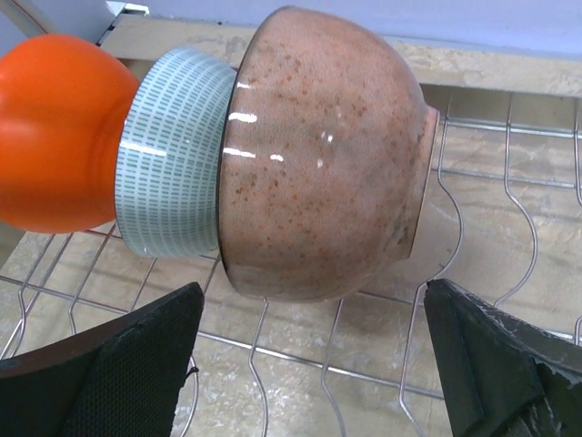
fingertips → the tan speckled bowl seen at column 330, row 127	61 mm
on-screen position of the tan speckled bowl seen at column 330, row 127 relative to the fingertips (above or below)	above
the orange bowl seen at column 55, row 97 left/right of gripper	left
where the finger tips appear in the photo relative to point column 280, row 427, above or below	above
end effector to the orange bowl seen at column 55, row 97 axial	86 mm
